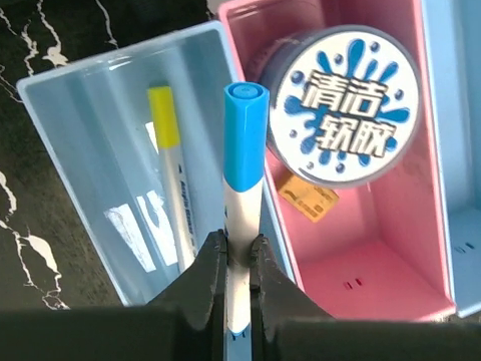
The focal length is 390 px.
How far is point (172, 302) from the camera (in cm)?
8.2
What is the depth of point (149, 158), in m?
0.218
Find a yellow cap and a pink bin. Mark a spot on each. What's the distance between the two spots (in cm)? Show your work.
Yellow cap: pixel (159, 95), depth ≈ 20.1 cm
Pink bin: pixel (371, 261), depth ≈ 24.2 cm
Offset across the image ≈ 15.3 cm
Depth offset = 24.2 − 20.1 = 4.1 cm
Distance = √(offset across the image² + depth offset²) = √(15.3² + 4.1²) = 15.8 cm
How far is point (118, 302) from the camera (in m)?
0.246
